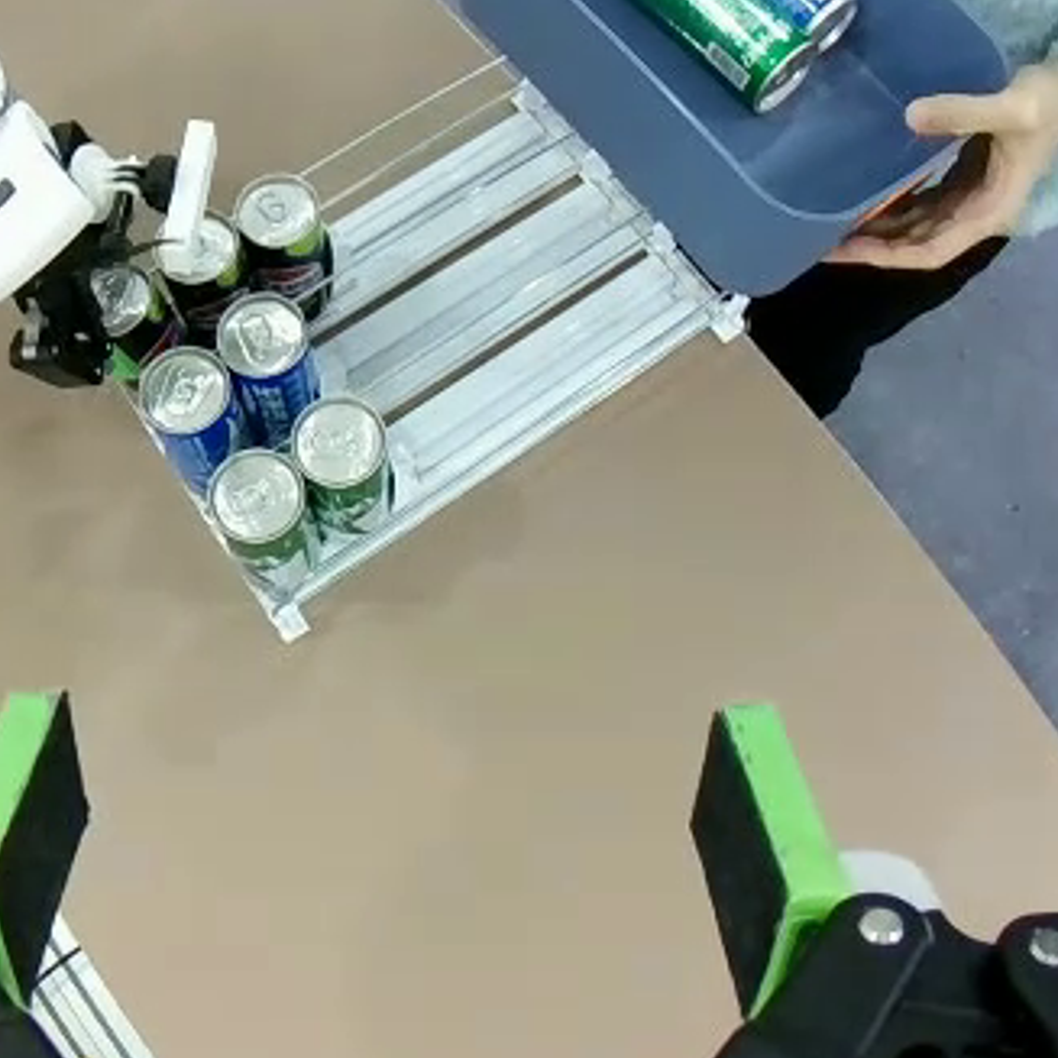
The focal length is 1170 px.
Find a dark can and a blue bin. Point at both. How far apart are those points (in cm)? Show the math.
Dark can: pixel (260, 341), depth ≈ 64.4 cm
Blue bin: pixel (755, 195), depth ≈ 56.3 cm
Offset across the image ≈ 26.6 cm
Depth offset = 64.4 − 56.3 = 8.1 cm
Total distance = √(offset across the image² + depth offset²) = √(26.6² + 8.1²) = 27.8 cm
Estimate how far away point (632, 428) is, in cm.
76.5
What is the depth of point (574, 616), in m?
0.723
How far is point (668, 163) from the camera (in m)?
0.628
